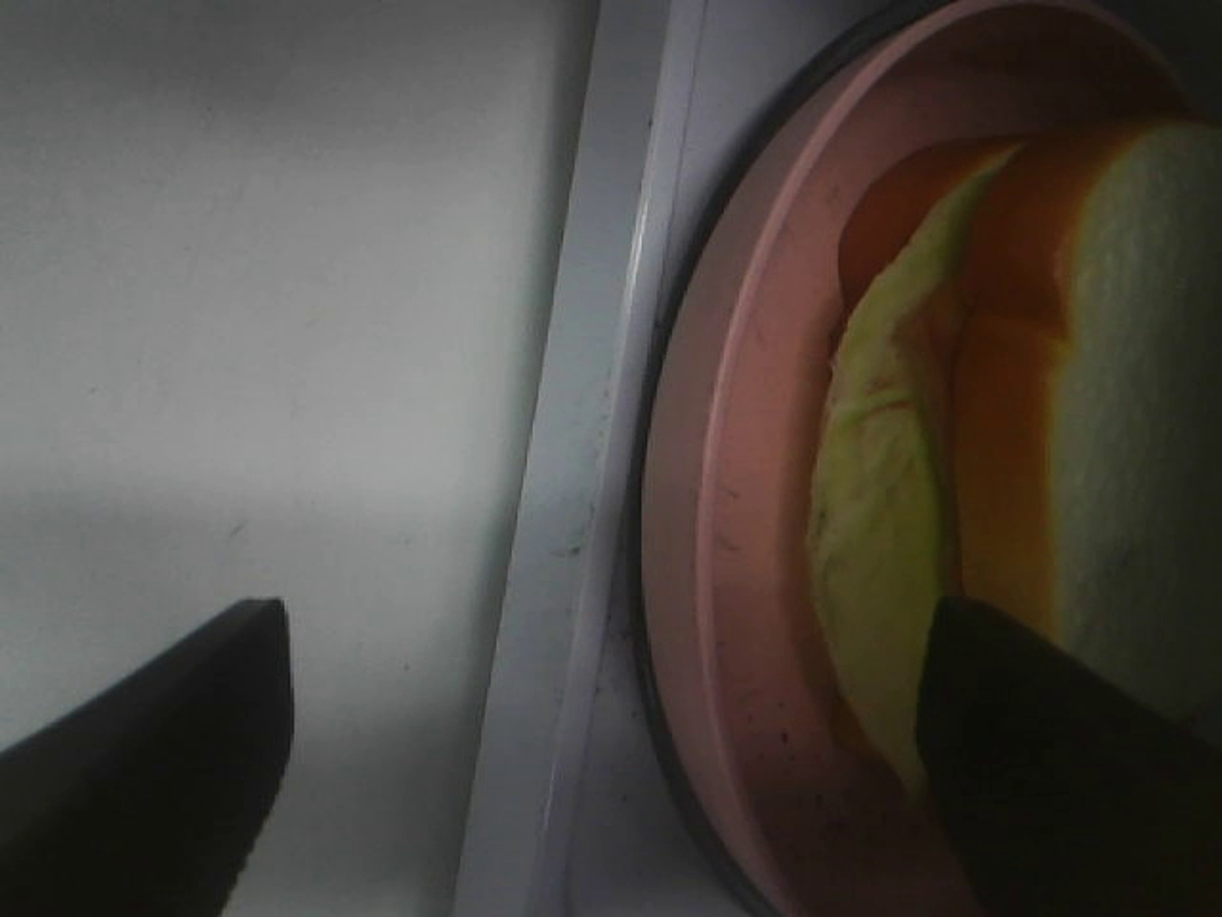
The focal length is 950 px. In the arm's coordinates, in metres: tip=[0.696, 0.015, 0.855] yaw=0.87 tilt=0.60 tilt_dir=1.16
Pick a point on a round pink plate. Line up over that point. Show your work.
Round pink plate: pixel (808, 812)
Going straight down, the gripper lands at: (329, 486)
Error right in the picture ≈ 0.075 m
Error up in the picture ≈ -0.066 m
Picture right, in the arm's axes = (cos(yaw), sin(yaw)) = (cos(0.87), sin(0.87)) = (0.645, 0.764)
Picture up, in the arm's axes = (-sin(yaw), cos(yaw)) = (-0.764, 0.645)
Move = error right * picture right + error up * picture up = 0.075 * (0.645, 0.764) + (-0.066) * (-0.764, 0.645) = (0.099, 0.015) m
Goal = tip + move = (0.696, 0.015) + (0.099, 0.015) = (0.795, 0.030) m
Distance to move = sqrt(0.099^2 + 0.015^2) = 0.100 m
Lined up before moving (within 0.02 m)? 0.100 >= 0.02, so no
